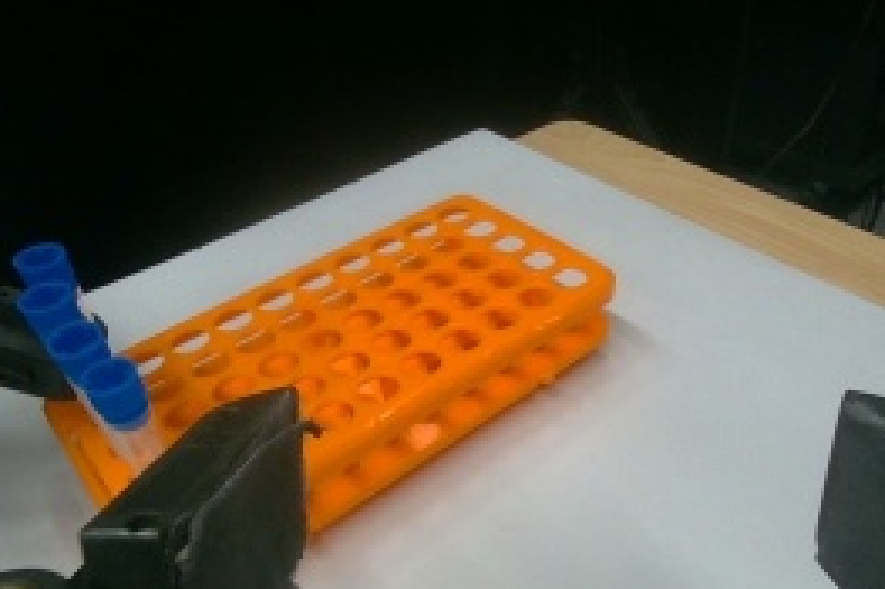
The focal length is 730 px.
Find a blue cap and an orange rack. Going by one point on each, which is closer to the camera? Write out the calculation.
Blue cap: pixel (112, 385), depth ≈ 21.7 cm
Orange rack: pixel (435, 321), depth ≈ 34.5 cm
Compare the depths: 21.7 < 34.5
Closer to the camera: blue cap
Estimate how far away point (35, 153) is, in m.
0.91
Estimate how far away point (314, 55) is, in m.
1.15
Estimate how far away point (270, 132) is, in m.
1.15
